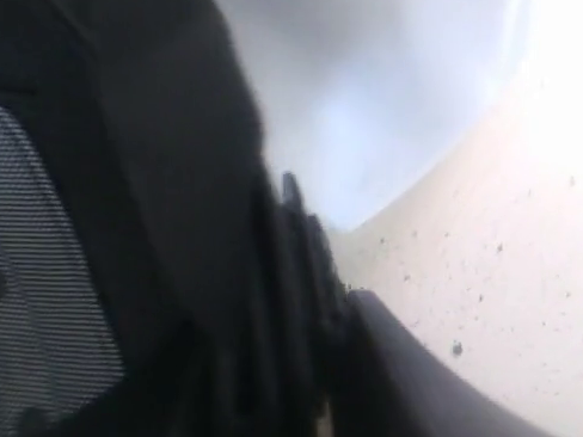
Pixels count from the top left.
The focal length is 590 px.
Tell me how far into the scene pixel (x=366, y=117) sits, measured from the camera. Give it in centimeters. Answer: Approx. 24.9 cm.
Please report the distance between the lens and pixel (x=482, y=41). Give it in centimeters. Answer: Approx. 25.8 cm.
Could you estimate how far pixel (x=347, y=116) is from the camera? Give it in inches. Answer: Approx. 9.8 in.
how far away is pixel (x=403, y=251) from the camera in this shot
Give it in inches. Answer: Approx. 9.4 in.
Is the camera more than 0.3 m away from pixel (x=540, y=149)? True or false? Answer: False.
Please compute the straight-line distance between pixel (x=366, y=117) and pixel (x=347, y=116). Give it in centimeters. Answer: Approx. 0.8 cm.
